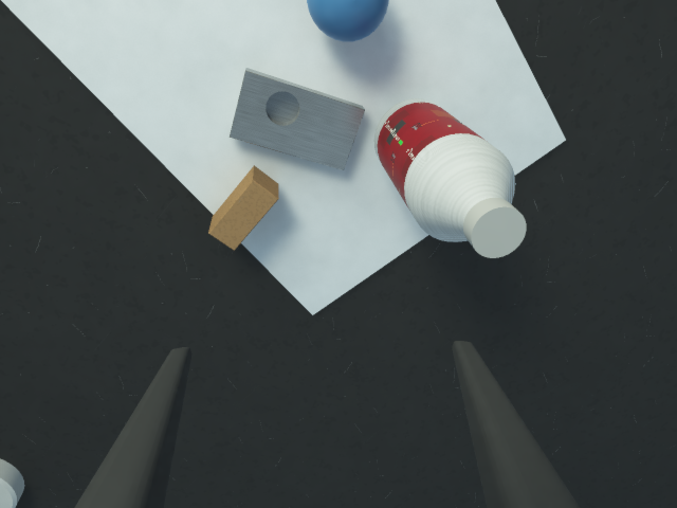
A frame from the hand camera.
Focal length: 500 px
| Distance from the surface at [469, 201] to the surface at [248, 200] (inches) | 7.4 inches |
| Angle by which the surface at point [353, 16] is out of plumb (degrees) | 67° |
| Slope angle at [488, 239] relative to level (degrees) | 0° |
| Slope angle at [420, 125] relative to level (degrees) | 90° |
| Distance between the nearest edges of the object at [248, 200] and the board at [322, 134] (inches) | 0.8 inches |
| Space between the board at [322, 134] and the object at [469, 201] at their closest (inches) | 0.7 inches |
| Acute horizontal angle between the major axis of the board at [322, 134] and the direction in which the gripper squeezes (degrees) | 19° |
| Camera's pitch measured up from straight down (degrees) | 29° |
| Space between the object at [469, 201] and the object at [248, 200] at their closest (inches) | 3.4 inches |
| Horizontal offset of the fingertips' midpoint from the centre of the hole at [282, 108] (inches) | 0.5 inches |
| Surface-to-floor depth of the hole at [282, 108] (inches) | 0.4 inches |
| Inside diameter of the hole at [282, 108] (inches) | 1.0 inches |
